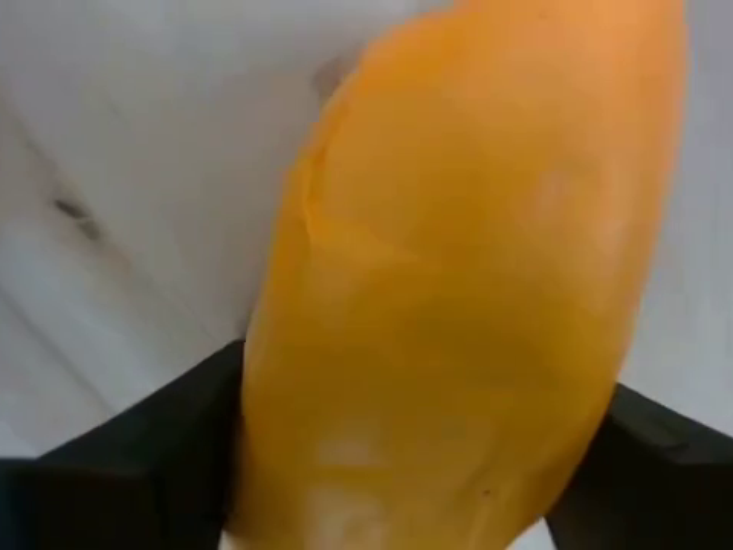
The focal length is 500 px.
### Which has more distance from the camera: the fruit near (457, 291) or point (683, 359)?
Point (683, 359) is farther.

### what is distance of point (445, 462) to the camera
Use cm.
I'd estimate 7.3 cm.

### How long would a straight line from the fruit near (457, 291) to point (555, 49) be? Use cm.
About 3.4 cm, straight-line.

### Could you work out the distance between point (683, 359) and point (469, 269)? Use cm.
Somewhere around 8.3 cm.

